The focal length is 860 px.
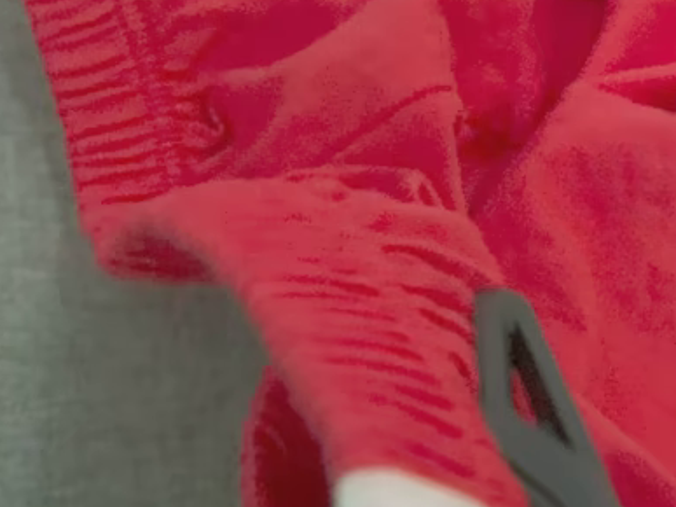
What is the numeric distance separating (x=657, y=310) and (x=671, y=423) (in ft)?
0.056

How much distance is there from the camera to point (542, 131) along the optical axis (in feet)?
0.450

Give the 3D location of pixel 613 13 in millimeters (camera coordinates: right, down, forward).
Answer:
(52, -46, 157)

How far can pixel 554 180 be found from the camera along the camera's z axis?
0.432ft

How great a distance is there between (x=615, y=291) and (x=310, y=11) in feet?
0.219

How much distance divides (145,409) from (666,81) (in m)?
0.109

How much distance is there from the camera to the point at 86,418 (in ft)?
0.442

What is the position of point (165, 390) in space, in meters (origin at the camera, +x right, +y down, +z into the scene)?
(-0.027, 0.021, 0.141)

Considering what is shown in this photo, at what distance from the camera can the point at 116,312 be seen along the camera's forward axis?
0.470 ft

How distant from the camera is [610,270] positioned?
0.426 ft

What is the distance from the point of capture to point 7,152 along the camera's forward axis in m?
0.148

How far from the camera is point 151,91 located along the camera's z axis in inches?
5.55

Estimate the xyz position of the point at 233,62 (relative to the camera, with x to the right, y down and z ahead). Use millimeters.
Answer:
(-17, -32, 142)

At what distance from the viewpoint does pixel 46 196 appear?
0.147 m

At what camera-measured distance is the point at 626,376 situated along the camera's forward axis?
0.125 meters
